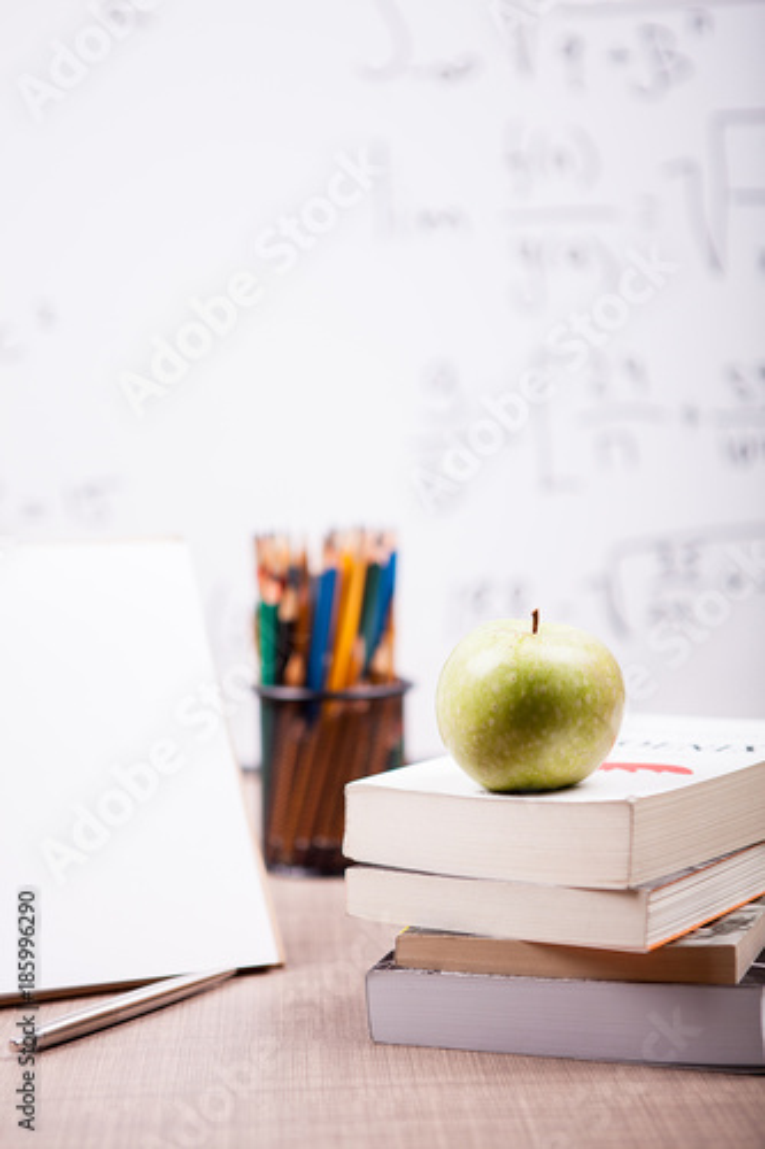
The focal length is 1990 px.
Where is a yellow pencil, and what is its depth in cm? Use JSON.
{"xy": [348, 621], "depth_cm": 106.8}
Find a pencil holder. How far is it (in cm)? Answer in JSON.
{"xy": [320, 766], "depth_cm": 105.3}
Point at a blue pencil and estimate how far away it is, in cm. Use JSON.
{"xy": [320, 630], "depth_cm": 106.8}
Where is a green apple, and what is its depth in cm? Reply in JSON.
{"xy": [529, 704], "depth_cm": 81.8}
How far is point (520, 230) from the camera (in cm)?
141.3
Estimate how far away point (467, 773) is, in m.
0.84
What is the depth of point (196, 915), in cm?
89.5
